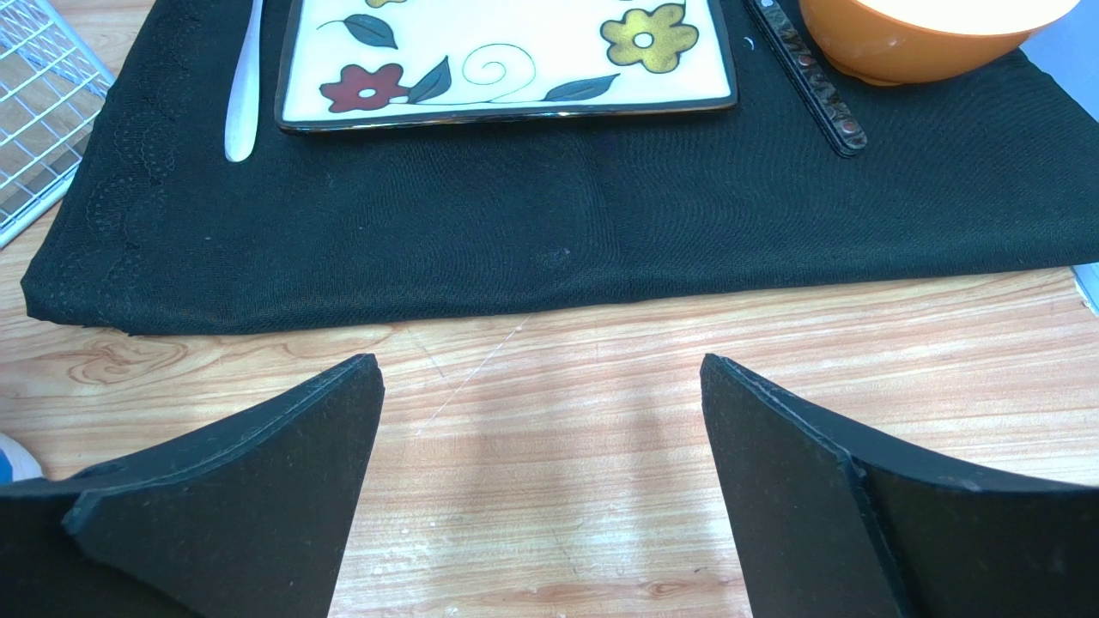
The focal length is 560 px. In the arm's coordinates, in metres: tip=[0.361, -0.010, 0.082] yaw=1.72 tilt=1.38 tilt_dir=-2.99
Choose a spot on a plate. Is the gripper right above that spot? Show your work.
Plate: pixel (503, 52)
Going straight down, the gripper lands at: (544, 437)
Offset right in the image ≈ -0.019 m
Offset up in the image ≈ 0.187 m
Image right, in the arm's axes = (cos(yaw), sin(yaw)) = (cos(1.72), sin(1.72)) = (-0.149, 0.989)
Image up, in the arm's axes = (-sin(yaw), cos(yaw)) = (-0.989, -0.149)
Move = offset right * image right + offset up * image up = -0.019 * (-0.149, 0.989) + 0.187 * (-0.989, -0.149) = (-0.182, -0.047) m
Target = tip + move = (0.361, -0.010) + (-0.182, -0.047) = (0.179, -0.057) m
Length of the move = sqrt((-0.182)^2 + (-0.047)^2) = 0.188 m
Lined up (within 0.02 m)? 0.188 >= 0.02, so no
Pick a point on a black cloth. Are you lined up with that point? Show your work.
Black cloth: pixel (580, 245)
Going straight down, the gripper lands at: (544, 437)
Offset right in the image ≈ 0.015 m
Offset up in the image ≈ 0.076 m
Image right, in the arm's axes = (cos(yaw), sin(yaw)) = (cos(1.72), sin(1.72)) = (-0.149, 0.989)
Image up, in the arm's axes = (-sin(yaw), cos(yaw)) = (-0.989, -0.149)
Move = offset right * image right + offset up * image up = 0.015 * (-0.149, 0.989) + 0.076 * (-0.989, -0.149) = (-0.077, 0.004) m
Target = tip + move = (0.361, -0.010) + (-0.077, 0.004) = (0.284, -0.006) m
Length of the move = sqrt((-0.077)^2 + 0.004^2) = 0.077 m
Lined up (within 0.02 m)? 0.077 >= 0.02, so no
